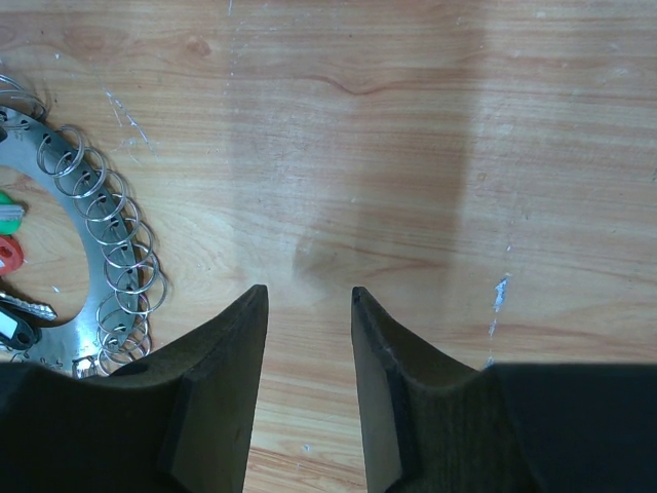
If the red tag near x=14, y=262 were slid straight up to the top edge of the photo, would it still be in the right half?
Answer: No.
If a tag for the gripper must sit beside it facing away from the silver key near x=39, y=310, should it go on the gripper's right or left side?
Answer: Right.
